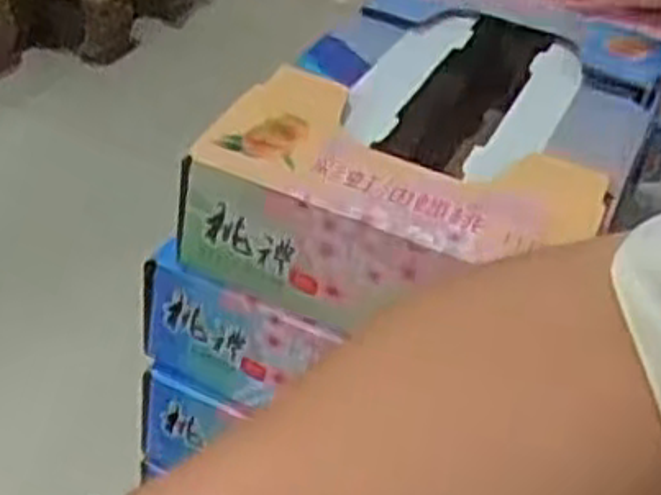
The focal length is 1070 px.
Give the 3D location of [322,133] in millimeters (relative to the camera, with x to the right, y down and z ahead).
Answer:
(-6, -78, 733)

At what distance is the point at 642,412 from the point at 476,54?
26.69 inches

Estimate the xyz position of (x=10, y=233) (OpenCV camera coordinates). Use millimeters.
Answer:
(-471, -20, 1569)

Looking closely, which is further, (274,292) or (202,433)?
(202,433)

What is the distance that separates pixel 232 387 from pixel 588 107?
38.7cm

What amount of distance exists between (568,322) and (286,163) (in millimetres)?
379

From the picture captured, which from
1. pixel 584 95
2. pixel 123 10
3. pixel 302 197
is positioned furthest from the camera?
pixel 123 10

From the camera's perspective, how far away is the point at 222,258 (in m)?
0.726

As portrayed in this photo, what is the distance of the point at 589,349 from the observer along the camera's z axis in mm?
336

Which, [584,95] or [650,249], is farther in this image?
[584,95]

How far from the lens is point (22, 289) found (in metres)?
1.516

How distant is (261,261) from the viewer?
712 millimetres

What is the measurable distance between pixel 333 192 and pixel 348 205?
15mm

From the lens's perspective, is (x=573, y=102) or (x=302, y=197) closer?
(x=302, y=197)

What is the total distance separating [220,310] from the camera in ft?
2.473

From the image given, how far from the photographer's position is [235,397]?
2.610 feet

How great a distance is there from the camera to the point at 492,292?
34.0 centimetres

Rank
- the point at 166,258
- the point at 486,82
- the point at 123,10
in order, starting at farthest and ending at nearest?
the point at 123,10 → the point at 486,82 → the point at 166,258

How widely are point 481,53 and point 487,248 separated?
0.367 metres

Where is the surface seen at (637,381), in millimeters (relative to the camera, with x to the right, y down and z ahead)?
(93, 40, 334)

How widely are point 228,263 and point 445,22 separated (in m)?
0.375

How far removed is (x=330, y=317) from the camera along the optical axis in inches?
28.04

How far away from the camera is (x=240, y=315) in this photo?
2.454ft
